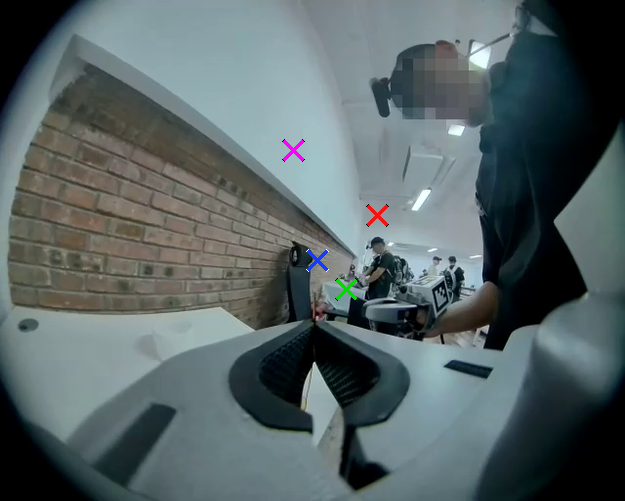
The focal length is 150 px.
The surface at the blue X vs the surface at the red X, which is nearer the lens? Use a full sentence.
Of the surface at the blue X and the surface at the red X, the shallower in depth is the surface at the blue X.
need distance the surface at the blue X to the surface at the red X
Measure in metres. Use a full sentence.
The segment joining the surface at the blue X and the surface at the red X has a length of 3.40 m.
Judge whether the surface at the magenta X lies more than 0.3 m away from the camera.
Yes.
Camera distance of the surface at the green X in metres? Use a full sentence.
As far as I can tell, the surface at the green X is 1.94 m from the camera.
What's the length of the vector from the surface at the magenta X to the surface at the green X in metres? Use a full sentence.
A string stretched from the surface at the magenta X to the surface at the green X would measure 1.73 m.
